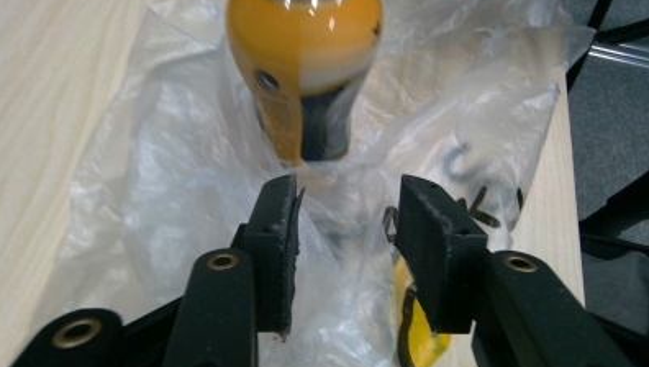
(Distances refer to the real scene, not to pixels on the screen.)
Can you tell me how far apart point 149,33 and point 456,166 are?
0.204 m

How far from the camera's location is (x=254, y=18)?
0.115 meters

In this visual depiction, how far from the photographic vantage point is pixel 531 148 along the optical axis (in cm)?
22.1

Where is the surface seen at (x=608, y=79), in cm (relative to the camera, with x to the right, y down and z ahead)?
(89.7, -32.9, 113.0)

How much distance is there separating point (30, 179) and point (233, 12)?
7.94 inches

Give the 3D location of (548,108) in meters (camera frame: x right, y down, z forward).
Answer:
(0.148, -0.049, 0.236)

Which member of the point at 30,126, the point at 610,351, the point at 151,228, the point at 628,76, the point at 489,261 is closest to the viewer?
the point at 610,351

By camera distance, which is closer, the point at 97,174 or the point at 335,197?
the point at 335,197

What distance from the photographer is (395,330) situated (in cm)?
17.9

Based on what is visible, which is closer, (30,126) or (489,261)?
(489,261)

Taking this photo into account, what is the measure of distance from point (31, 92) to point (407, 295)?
293 mm

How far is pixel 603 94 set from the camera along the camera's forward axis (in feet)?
3.631

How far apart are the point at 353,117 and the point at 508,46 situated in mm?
127

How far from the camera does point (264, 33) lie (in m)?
0.115

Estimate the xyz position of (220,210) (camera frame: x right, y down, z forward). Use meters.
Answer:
(-0.042, 0.011, 0.143)

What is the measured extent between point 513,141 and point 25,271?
0.302 metres

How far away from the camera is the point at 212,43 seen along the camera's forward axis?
21.8 centimetres

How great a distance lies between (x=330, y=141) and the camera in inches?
6.96

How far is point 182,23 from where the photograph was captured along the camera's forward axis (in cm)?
21.8

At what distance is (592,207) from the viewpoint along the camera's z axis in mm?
963

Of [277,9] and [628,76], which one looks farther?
[628,76]

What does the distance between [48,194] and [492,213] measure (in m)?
0.271

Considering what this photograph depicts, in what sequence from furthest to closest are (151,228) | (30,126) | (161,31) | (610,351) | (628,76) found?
(628,76)
(30,126)
(161,31)
(151,228)
(610,351)
